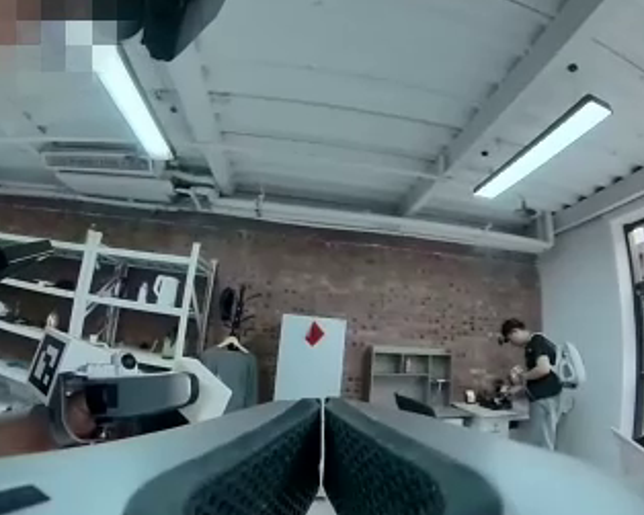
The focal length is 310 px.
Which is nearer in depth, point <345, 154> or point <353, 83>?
point <353, 83>

